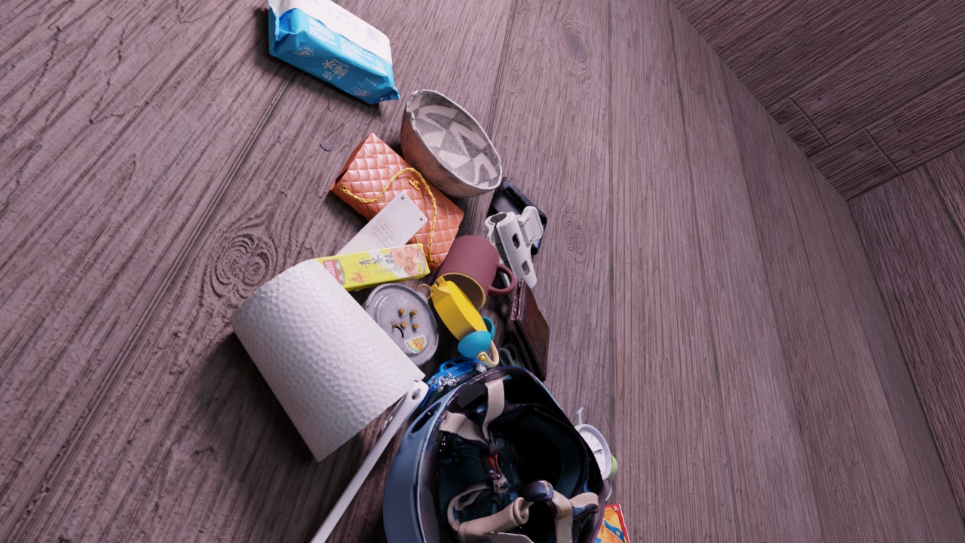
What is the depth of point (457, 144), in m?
0.982
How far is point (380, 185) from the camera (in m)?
0.898
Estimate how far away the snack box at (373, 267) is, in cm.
81.6
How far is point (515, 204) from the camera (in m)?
1.126
